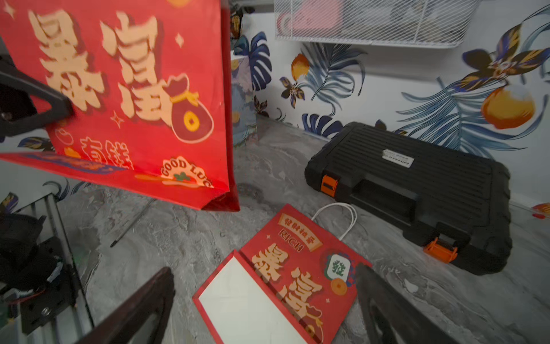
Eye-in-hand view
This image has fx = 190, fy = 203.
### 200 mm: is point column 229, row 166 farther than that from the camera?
nope

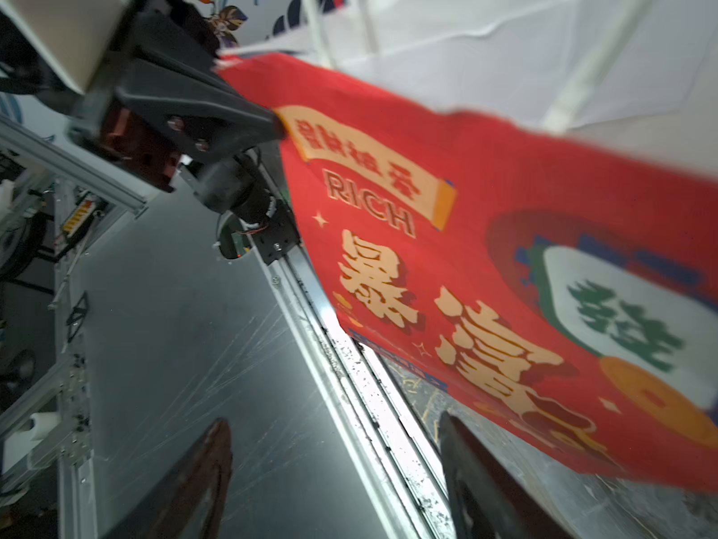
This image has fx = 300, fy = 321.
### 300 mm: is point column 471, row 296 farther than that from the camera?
nope

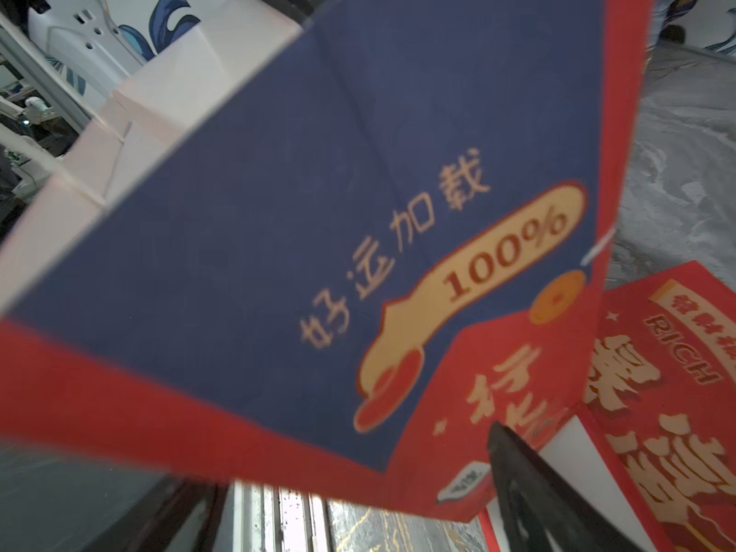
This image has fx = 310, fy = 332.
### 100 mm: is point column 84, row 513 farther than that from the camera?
yep

